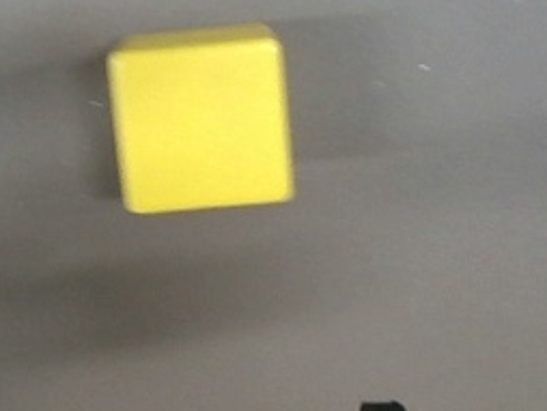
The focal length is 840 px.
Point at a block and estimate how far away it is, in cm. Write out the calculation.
Pixel: (201, 117)
Edges: (115, 126), (286, 111)
Size in pixels = sqrt((286 - 115)^2 + (126 - 111)^2) = 172 px
Physical size: about 5.4 cm
Distance from the camera = focal length * physical size / size in pixels = 840 * 5.4 / 172 = 26.4 cm
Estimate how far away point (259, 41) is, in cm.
25.6
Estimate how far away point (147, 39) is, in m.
0.28
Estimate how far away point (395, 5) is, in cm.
28.7
